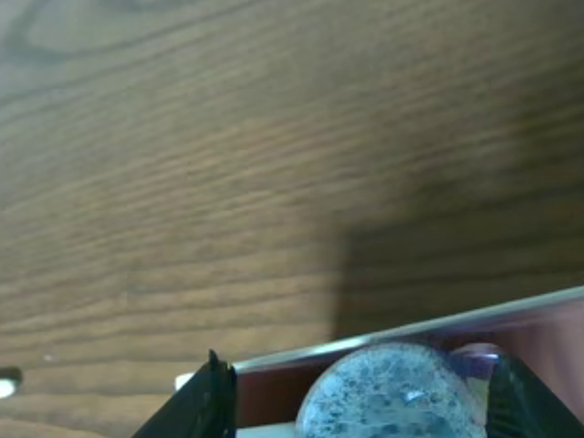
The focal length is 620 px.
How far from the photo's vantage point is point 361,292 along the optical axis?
0.258 meters

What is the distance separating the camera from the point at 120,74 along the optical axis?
35.7 centimetres

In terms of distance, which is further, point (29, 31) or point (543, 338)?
point (29, 31)

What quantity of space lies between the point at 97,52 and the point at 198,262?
152mm

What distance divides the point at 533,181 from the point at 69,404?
0.840 ft

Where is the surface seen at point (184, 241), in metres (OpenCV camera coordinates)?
(-0.051, 0.011, 0.312)

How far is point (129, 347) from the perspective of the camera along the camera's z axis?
0.319 meters

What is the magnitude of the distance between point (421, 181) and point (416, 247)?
0.090ft

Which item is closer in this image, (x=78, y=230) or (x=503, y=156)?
(x=503, y=156)

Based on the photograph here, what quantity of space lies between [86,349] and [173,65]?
15.5 centimetres

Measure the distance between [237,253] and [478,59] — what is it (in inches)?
5.49

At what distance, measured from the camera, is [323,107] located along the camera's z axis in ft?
0.925

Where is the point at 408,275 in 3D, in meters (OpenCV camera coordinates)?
(0.048, 0.023, 0.248)

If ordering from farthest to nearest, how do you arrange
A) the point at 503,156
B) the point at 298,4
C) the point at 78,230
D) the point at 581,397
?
the point at 78,230
the point at 298,4
the point at 503,156
the point at 581,397

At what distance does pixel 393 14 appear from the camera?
27.0cm

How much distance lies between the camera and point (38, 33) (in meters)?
0.403

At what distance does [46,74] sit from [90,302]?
0.490ft

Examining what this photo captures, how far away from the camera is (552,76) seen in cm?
22.8

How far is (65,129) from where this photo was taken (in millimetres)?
374

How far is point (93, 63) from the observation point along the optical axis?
37.1 centimetres

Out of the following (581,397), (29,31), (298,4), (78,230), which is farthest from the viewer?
(29,31)

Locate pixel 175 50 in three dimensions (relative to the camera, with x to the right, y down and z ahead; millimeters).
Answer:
(-62, -92, 337)
